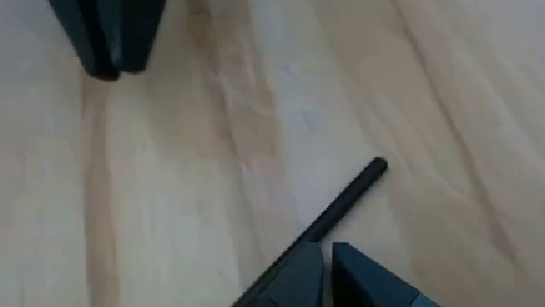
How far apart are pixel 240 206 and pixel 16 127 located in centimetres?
8.8

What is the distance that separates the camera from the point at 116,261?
0.112 m

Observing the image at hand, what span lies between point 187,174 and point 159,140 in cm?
1.6

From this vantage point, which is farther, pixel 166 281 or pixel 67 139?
pixel 67 139

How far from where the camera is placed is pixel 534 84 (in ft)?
0.356

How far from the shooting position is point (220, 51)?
0.136 metres

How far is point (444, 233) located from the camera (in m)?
0.097

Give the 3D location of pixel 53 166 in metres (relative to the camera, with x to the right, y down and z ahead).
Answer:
(-0.071, 0.004, 0.131)

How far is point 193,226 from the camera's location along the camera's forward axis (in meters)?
0.112

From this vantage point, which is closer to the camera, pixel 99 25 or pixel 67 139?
pixel 99 25

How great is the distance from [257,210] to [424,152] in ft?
0.155

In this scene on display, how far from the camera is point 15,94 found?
0.484 ft

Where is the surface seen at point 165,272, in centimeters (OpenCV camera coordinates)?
(-2.9, 3.2, 10.8)

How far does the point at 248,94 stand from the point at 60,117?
66 mm

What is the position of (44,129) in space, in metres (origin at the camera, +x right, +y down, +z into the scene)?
(-0.077, -0.008, 0.138)

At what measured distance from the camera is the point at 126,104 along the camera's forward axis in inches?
5.30

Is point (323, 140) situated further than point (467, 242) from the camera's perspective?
Yes

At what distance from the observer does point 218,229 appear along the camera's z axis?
0.110m

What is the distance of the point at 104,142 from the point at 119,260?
0.039 meters

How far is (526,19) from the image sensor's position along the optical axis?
11.8cm

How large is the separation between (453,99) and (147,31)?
0.087 metres
